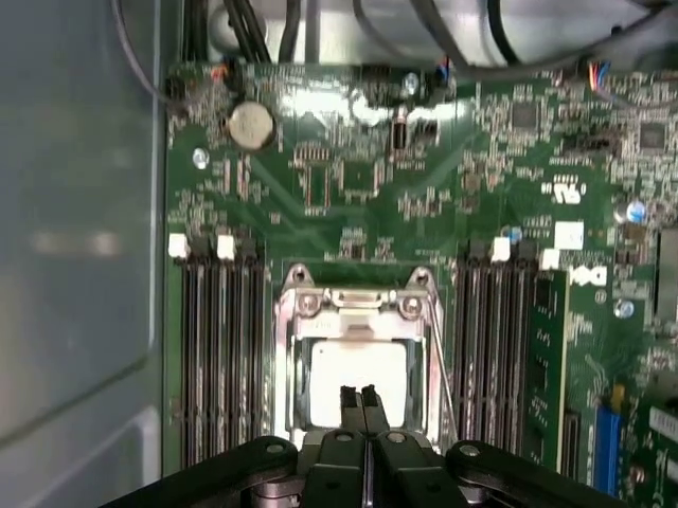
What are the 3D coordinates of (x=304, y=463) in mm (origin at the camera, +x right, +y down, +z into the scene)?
(-9, 53, 111)

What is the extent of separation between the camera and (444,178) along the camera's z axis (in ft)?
0.635

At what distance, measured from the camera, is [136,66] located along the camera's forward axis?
15.9cm

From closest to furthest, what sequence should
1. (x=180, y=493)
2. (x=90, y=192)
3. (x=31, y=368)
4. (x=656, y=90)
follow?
(x=180, y=493) < (x=31, y=368) < (x=90, y=192) < (x=656, y=90)

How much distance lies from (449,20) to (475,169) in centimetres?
7.7

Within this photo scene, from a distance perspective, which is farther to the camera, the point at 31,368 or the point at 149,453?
the point at 149,453

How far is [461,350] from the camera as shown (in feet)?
0.636

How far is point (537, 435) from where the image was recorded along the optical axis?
18.0cm

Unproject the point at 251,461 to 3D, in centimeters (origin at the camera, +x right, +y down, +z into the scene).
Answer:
(-2.1, 4.9, 10.3)

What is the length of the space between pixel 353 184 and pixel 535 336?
0.347 ft

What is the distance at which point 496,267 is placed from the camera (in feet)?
0.614

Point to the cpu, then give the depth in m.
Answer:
[339,365], 0.189 m

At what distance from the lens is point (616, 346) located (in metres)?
0.195

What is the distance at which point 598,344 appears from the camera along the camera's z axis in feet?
0.640

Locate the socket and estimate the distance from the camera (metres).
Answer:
[291,350], 0.194 metres

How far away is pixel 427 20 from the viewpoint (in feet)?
0.478

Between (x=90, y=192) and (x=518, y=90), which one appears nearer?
(x=90, y=192)

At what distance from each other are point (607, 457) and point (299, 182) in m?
0.189

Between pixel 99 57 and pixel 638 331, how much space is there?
0.253 meters
